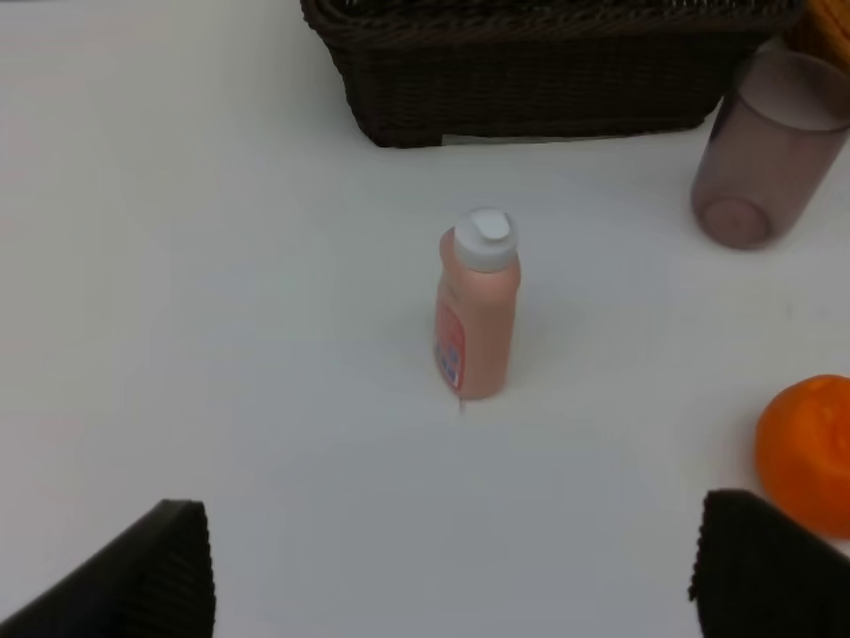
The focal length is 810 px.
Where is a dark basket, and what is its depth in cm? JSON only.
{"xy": [432, 69], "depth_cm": 47.2}
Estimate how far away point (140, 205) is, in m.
0.498
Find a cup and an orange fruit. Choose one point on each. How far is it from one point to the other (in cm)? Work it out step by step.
Cup: at (777, 138), depth ≈ 40.9 cm
Orange fruit: at (804, 425), depth ≈ 35.2 cm
Offset across the image ≈ 13.7 cm
Depth offset = 40.9 - 35.2 = 5.7 cm
Distance = √(offset across the image² + depth offset²) = √(13.7² + 5.7²) = 14.8 cm
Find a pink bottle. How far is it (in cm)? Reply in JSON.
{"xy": [480, 282], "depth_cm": 35.0}
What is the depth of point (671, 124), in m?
0.529
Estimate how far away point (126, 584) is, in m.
0.091
